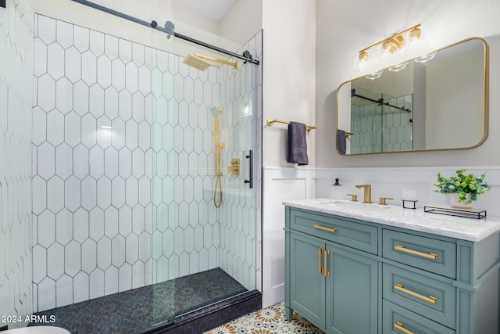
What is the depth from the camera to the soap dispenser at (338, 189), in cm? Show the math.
Opposite edges: (336, 177), (337, 198)
Actual size parallel to the image plane ≈ 18.1 cm
Apparent size = √((337 - 336)² + (198 - 177)²) = 21 px
Focal length ≈ 240 px
Distance = focal length · actual size / apparent size = 240 · 18.1 / 21 = 206.9 cm
